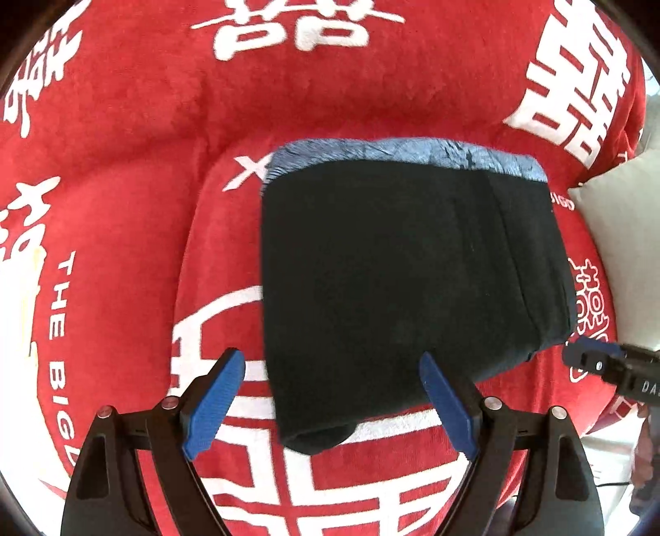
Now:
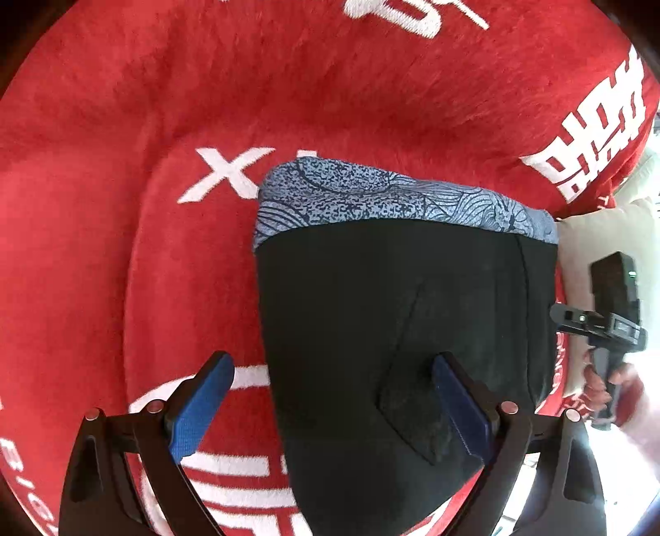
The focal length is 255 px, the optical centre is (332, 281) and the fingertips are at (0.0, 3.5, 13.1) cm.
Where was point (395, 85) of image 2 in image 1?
[358, 86]
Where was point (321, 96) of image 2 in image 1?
[310, 108]
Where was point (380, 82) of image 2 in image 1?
[346, 87]
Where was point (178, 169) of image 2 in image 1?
[222, 171]
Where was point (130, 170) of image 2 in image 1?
[189, 176]
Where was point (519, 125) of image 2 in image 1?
[481, 89]
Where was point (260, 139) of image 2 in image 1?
[276, 145]
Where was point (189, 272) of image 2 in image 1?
[229, 236]
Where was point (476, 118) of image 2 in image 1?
[437, 93]
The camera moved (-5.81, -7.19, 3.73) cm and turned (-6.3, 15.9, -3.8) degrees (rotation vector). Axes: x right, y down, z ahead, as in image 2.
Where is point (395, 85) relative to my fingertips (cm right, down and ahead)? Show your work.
Match in image 1: (358, 86)
Lens distortion: significant, but it mostly cancels in the depth
Without the rotation = (358, 86) rotated by (6.3, -15.9, 3.8) degrees = (301, 37)
Shift in x = 301 - 395 = -94 px
Pixels from centre = 301 - 332 = -31 px
Depth = (focal length * move right - pixels from centre * move ahead) / shift = (255 * (-5.81) - (-31) * 3.73) / (-94) = (-1481.55 - (-115.63)) / (-94) = -1365.92 / (-94) = 14.5 cm
Right of the camera ~ 4.8 cm
Down from the camera ~ -14.6 cm
From the fingertips = (right, down, depth) - fingertips = (4.8, -14.6, 14.5) - (0.0, 3.5, 13.1) = (4.8, -18.1, 1.4) cm
Between the fingers? no
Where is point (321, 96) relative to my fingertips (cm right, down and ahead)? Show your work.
Match in image 1: (310, 108)
Lens distortion: significant, but it mostly cancels in the depth
Without the rotation = (310, 108) rotated by (6.3, -15.9, 3.8) degrees = (244, 47)
Shift in x = 244 - 321 = -77 px
Pixels from centre = 244 - 332 = -88 px
Depth = (focal length * move right - pixels from centre * move ahead) / shift = (255 * (-5.81) - (-88) * 3.73) / (-77) = (-1481.55 - (-328.24)) / (-77) = -1153.31 / (-77) = 15.0 cm
Right of the camera ~ -0.8 cm
Down from the camera ~ -13.5 cm
From the fingertips = (right, down, depth) - fingertips = (-0.8, -13.5, 15.0) - (0.0, 3.5, 13.1) = (-0.8, -17.0, 1.9) cm
Between the fingers? no
